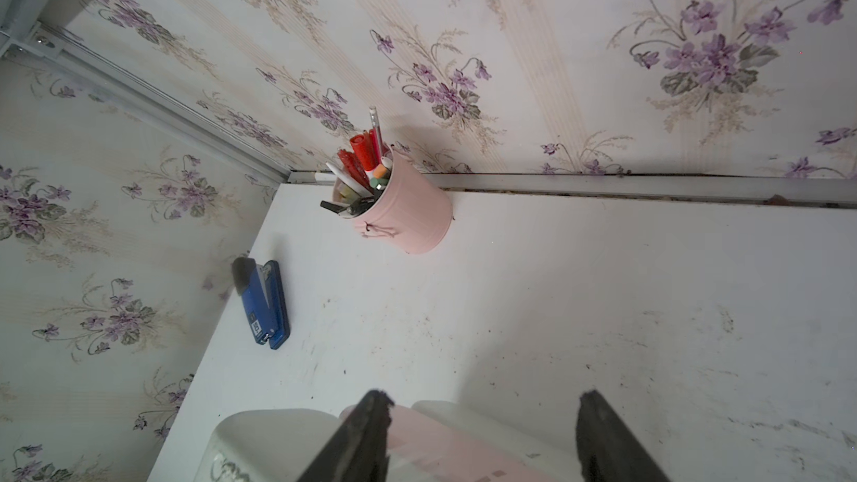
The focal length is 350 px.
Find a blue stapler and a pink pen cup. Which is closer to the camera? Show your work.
Blue stapler: at (264, 304), depth ≈ 53.1 cm
Pink pen cup: at (410, 214), depth ≈ 40.1 cm
Depths: 40.1 < 53.1
Answer: pink pen cup
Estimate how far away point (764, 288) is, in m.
0.28
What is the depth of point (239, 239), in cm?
71.1
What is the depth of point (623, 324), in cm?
31.4
